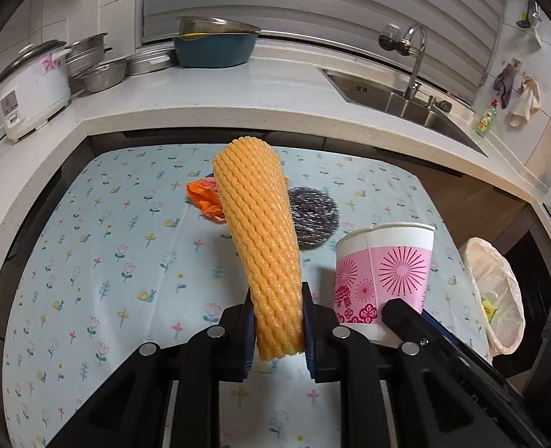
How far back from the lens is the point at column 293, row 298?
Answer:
9.6cm.
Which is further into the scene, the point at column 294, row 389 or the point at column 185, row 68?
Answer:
The point at column 185, row 68.
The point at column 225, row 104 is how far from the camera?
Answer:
34.7cm.
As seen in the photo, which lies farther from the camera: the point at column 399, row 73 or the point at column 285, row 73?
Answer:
The point at column 399, row 73.
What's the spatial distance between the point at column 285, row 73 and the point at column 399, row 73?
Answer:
58.2cm.
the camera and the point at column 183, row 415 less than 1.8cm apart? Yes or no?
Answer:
No.
